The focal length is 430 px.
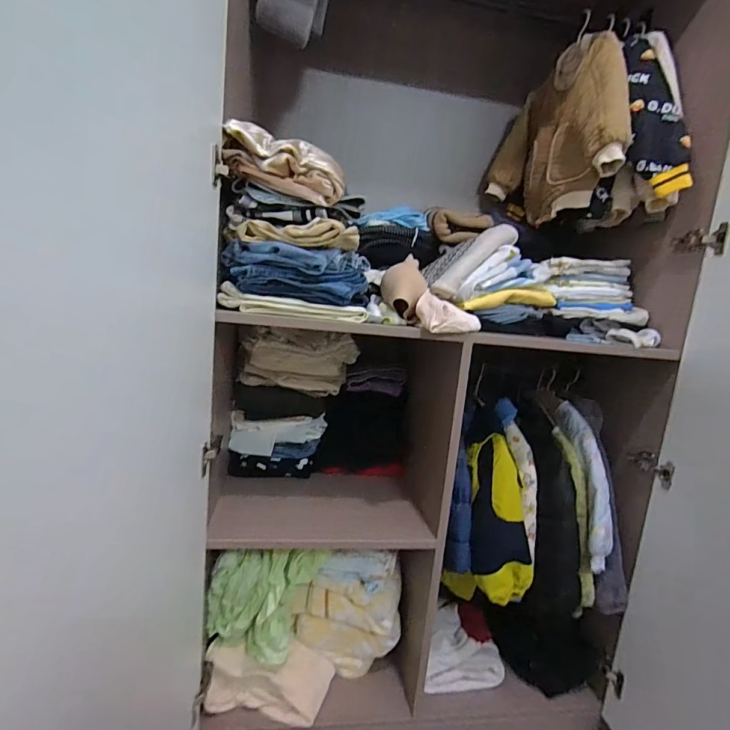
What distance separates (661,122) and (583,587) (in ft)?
3.16

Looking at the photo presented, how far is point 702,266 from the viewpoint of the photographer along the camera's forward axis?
823 mm

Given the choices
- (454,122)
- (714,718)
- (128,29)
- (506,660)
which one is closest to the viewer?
(128,29)

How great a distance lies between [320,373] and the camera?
101.0 centimetres

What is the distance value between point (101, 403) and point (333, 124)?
3.298 feet

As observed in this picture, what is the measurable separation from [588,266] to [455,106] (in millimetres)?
646

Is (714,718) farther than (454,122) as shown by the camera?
No

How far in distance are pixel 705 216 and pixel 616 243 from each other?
0.23m

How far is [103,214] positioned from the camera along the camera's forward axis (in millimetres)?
688

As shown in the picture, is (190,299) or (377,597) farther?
(377,597)

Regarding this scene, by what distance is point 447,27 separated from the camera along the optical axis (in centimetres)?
123.3

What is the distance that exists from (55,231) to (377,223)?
2.215ft

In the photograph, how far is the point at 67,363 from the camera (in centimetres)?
70.6

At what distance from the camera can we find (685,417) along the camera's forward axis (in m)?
0.85

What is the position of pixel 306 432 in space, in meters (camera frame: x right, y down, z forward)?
(-0.145, 0.167, 1.052)

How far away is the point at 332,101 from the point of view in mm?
1238

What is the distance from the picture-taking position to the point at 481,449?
96.8cm

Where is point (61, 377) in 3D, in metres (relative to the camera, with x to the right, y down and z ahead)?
(-0.503, 0.020, 0.706)

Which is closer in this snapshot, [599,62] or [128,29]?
[128,29]

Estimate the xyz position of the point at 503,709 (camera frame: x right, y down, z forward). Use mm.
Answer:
(337, 841, 1041)

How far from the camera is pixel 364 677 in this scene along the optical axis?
1.00 metres

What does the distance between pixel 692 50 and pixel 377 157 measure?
775mm

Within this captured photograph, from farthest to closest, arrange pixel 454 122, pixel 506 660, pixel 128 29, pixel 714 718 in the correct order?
pixel 454 122 → pixel 506 660 → pixel 714 718 → pixel 128 29
